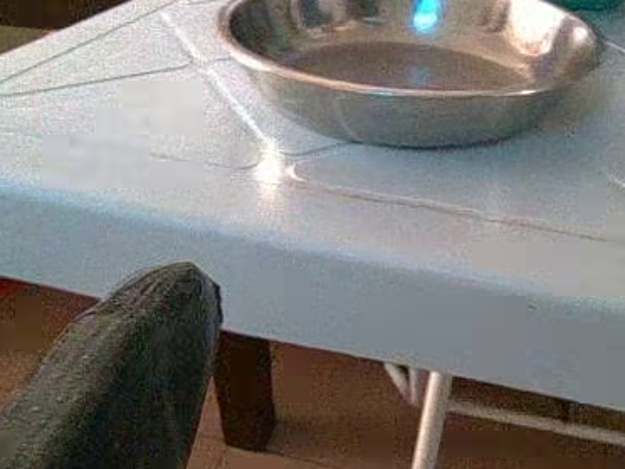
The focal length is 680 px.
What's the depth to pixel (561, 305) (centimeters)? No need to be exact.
17 centimeters
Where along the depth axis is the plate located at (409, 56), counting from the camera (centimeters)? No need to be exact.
32 centimeters
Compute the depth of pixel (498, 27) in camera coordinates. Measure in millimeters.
326 millimeters
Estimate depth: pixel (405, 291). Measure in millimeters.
186 millimeters
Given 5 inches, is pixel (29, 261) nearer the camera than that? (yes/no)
no
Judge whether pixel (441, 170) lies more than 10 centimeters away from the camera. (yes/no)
yes
